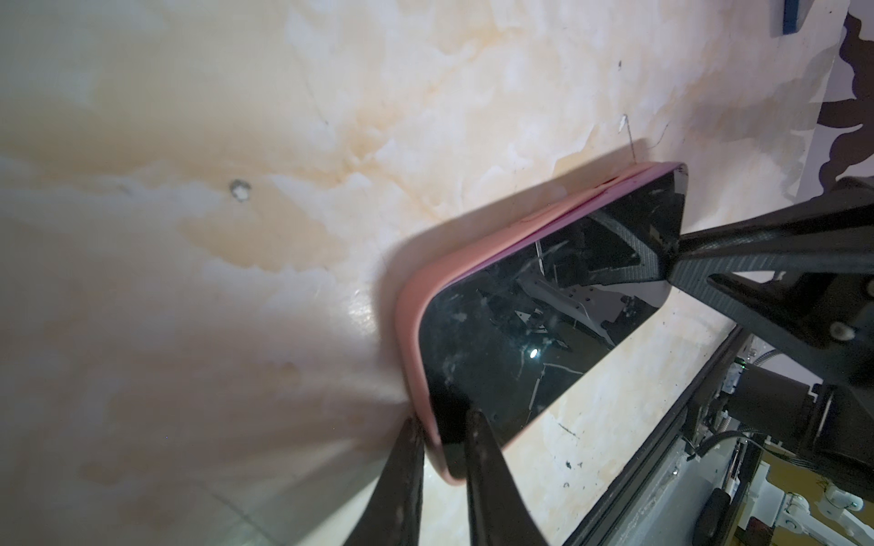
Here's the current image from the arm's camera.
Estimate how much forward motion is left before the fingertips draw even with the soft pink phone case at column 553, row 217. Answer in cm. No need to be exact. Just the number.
3
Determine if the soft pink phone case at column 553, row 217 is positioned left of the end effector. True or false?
false
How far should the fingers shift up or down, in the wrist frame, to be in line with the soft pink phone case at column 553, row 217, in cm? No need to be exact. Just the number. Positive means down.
-6
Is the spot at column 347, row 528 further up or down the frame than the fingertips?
down
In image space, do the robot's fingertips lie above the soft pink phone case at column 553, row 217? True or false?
false
